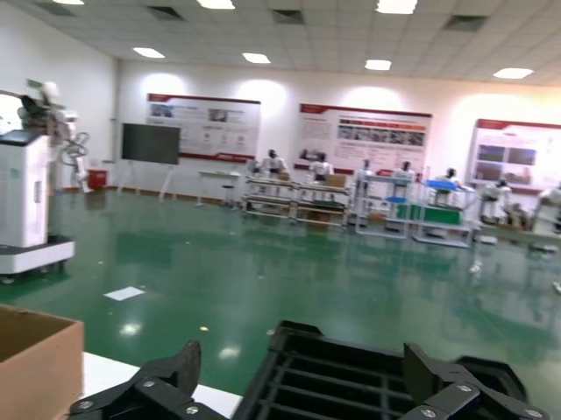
Tell me whether pixel (x=330, y=297) is closer to the camera than pixel (x=355, y=248). (yes/no)
yes
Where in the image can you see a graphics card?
I can't answer that: there isn't a graphics card in the photo.
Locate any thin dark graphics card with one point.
No thin dark graphics card in view, so I can't say.
Of the box seen at (x=34, y=358) and pixel (x=134, y=29), which one is farther from the camera?
pixel (x=134, y=29)
Can the camera see the container right now? (yes/no)
yes
